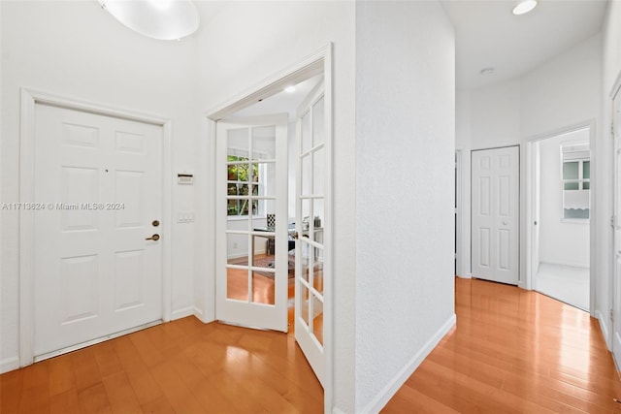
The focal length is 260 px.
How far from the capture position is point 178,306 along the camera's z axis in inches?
106

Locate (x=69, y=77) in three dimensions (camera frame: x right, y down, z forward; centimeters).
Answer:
(-194, -105, 211)

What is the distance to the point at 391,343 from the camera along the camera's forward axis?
5.39ft

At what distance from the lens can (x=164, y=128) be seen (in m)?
2.62

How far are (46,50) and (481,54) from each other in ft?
14.2

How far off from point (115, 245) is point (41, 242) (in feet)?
1.57

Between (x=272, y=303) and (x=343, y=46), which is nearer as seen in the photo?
(x=343, y=46)

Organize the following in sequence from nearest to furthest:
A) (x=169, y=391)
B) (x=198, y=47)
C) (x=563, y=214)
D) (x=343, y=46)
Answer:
1. (x=343, y=46)
2. (x=169, y=391)
3. (x=198, y=47)
4. (x=563, y=214)

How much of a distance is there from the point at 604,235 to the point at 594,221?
0.47m

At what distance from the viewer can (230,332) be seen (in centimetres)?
243

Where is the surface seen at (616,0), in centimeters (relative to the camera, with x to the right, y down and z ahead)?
(228, -154, 195)

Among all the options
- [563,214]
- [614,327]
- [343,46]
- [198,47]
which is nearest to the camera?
[343,46]

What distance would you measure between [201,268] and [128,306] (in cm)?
70

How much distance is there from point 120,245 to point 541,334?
12.9ft

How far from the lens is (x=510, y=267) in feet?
12.5

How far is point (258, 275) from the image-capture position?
250cm

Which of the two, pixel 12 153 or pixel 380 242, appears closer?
pixel 380 242

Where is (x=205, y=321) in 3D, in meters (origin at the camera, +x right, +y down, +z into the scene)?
(-1.04, 1.13, 2.58)

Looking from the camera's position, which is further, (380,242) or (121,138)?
(121,138)

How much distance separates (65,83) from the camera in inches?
82.4

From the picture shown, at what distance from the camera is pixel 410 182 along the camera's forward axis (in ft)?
6.00

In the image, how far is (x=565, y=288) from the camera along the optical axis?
3.64 m

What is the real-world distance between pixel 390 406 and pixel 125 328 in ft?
7.71
